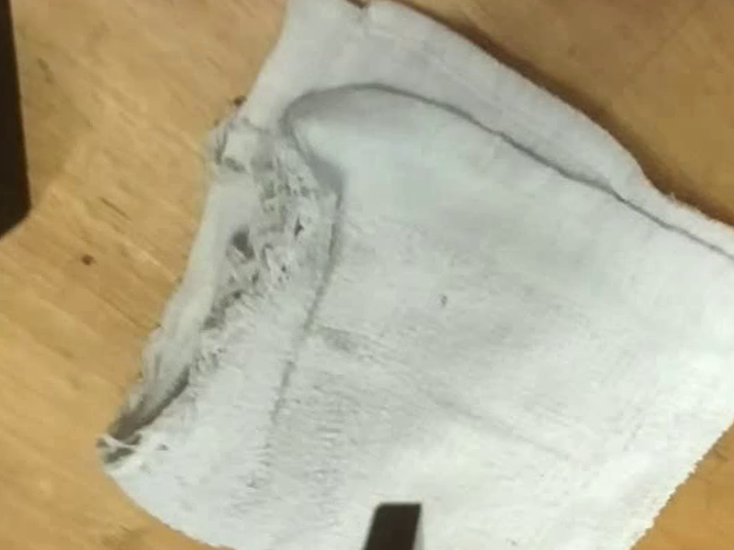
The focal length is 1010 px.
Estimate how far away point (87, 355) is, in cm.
40.0
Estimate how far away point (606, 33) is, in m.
0.347
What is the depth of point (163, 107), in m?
0.356
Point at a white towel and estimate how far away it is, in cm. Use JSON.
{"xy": [474, 336], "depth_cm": 38.6}
